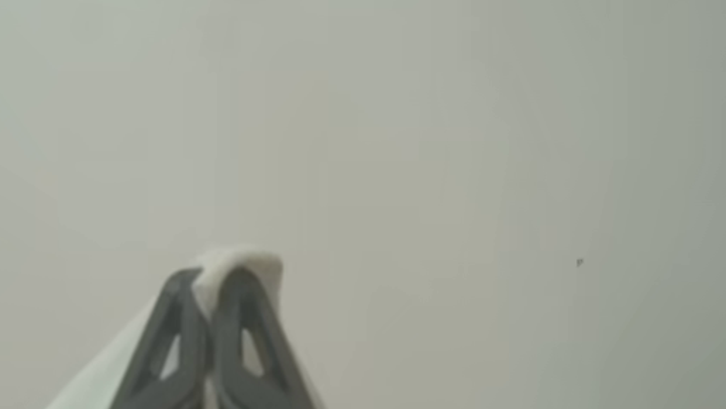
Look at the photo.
Depth to the point at x=51, y=316, please.
516 mm
Depth to the point at x=563, y=20, please.
571 mm
Depth to the point at x=613, y=127, please.
598 mm
Depth to the point at x=357, y=312, please.
579 mm
